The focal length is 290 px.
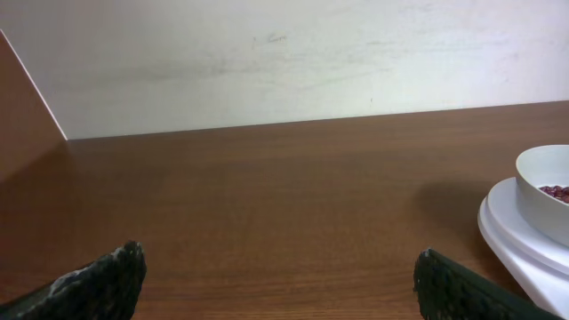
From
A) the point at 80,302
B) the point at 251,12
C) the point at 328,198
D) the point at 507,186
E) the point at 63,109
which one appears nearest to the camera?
the point at 80,302

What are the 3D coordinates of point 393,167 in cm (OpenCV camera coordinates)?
(16.2, 1.0, 43.5)

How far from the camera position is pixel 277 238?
336 mm

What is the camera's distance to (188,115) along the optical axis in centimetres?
63.8

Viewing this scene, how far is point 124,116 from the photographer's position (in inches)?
25.40

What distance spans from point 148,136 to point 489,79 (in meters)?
0.727

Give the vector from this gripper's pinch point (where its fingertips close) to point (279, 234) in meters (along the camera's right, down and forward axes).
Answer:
(-0.007, 0.053, 0.246)

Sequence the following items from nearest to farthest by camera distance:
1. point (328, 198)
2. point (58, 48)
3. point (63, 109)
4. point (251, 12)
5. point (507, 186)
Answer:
point (507, 186)
point (328, 198)
point (251, 12)
point (58, 48)
point (63, 109)

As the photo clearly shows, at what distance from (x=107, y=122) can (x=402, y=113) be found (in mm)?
657

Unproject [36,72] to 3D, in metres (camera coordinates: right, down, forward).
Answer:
(-0.530, -0.188, 0.605)

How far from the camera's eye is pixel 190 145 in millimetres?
581

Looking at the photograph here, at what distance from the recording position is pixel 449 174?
0.404 meters

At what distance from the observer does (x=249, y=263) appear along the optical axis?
0.310 metres

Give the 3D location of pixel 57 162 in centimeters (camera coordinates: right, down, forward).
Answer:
(-46.3, 0.3, 57.8)

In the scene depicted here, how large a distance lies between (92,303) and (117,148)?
61.6 cm

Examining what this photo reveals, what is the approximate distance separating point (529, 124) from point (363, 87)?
300mm

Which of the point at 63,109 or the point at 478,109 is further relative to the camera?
the point at 63,109

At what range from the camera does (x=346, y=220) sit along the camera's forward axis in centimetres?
34.8

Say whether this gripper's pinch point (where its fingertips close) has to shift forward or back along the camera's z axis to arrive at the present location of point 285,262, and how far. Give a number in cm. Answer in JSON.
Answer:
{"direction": "forward", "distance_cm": 21.0}

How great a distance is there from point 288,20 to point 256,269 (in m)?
0.447

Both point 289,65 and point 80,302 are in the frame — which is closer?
point 80,302

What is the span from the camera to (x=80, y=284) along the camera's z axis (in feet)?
0.217

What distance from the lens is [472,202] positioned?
0.352 meters

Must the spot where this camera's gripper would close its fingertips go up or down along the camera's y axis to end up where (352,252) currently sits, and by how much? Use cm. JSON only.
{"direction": "down", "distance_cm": 6.4}

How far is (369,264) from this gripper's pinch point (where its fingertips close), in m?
0.227

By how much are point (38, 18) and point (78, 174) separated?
0.317 m

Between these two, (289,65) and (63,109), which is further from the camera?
(63,109)
